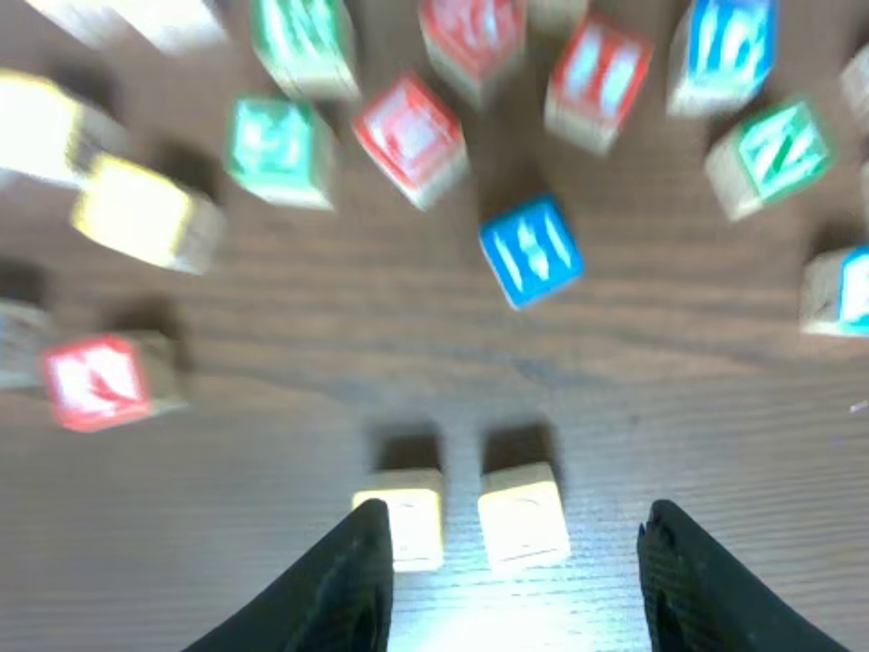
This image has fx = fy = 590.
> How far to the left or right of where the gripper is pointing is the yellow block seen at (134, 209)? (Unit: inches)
5.4 left
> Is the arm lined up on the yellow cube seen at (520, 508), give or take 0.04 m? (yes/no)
No
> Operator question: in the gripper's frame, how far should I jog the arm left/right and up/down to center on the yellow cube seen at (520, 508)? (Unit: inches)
0.2 right, 3.3 down
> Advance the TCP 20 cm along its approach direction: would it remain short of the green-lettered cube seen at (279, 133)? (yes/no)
No
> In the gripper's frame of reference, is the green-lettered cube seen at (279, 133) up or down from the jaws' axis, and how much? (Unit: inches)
1.6 up
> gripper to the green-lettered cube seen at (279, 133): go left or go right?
left
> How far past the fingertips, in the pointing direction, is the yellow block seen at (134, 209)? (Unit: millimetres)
141
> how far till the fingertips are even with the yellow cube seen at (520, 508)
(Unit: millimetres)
97
